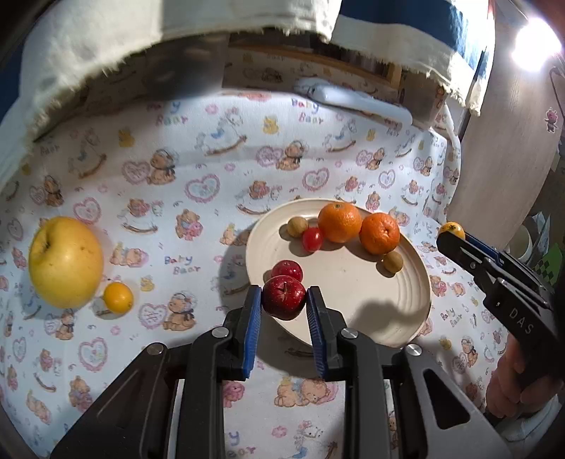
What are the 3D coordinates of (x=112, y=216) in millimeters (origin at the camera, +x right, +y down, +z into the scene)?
(-173, -20, 173)

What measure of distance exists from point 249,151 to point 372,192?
0.666 feet

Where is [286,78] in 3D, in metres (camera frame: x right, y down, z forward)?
(0.007, -0.212, 0.238)

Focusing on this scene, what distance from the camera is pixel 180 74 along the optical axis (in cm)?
13.2

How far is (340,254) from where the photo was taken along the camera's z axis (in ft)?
0.76

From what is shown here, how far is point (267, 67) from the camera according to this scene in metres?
0.23

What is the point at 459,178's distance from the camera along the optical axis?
12.52 inches

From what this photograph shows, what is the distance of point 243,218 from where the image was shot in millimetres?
242

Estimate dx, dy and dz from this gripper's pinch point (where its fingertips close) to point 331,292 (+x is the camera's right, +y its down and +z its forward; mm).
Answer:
(47, 19, 65)

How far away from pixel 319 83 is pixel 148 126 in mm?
242

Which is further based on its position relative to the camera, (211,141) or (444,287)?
(444,287)

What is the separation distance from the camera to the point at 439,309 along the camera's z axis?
19.5 cm

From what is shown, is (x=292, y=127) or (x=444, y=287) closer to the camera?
(x=292, y=127)

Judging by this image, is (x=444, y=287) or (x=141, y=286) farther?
(x=444, y=287)

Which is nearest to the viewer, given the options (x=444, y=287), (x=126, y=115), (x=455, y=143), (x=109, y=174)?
(x=126, y=115)

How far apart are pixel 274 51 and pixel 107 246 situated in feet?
1.12

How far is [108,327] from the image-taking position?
133 millimetres

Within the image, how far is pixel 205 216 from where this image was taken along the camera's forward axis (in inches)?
8.84

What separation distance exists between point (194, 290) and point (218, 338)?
12.2cm

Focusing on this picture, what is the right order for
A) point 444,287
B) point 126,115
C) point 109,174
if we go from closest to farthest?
point 126,115 < point 109,174 < point 444,287

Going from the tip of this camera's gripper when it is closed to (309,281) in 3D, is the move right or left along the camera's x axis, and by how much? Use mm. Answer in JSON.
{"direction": "right", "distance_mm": 27}

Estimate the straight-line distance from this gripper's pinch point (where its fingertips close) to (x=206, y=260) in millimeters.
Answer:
109

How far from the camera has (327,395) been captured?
0.13 m

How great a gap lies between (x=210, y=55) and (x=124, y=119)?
0.303 feet

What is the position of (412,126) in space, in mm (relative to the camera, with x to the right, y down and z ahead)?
(196, -162, 250)

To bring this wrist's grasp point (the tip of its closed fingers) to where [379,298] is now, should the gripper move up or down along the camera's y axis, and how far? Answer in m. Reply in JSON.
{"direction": "down", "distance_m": 0.028}
